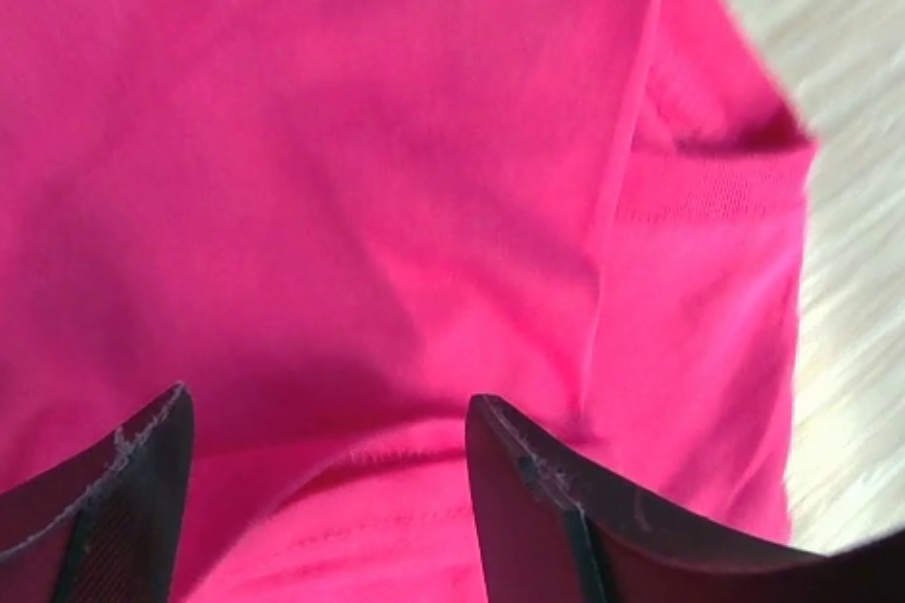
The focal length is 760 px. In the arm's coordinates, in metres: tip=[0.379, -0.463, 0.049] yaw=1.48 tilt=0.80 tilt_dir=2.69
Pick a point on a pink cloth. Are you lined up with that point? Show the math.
Pink cloth: pixel (342, 137)
Going straight down, the gripper lands at: (300, 376)
Error right in the image ≈ 0.007 m
Error up in the image ≈ 0.053 m
Image right, in the arm's axes = (cos(yaw), sin(yaw)) = (cos(1.48), sin(1.48)) = (0.091, 0.996)
Image up, in the arm's axes = (-sin(yaw), cos(yaw)) = (-0.996, 0.091)
Move = error right × image right + error up × image up = 0.007 × (0.091, 0.996) + 0.053 × (-0.996, 0.091) = (-0.052, 0.012) m
New position = tip + move = (0.379, -0.463) + (-0.052, 0.012) = (0.327, -0.451) m
Length of the move = √((-0.052)² + 0.012²) = 0.053 m
Lined up (within 0.02 m)? 0.053 ≥ 0.02, so no
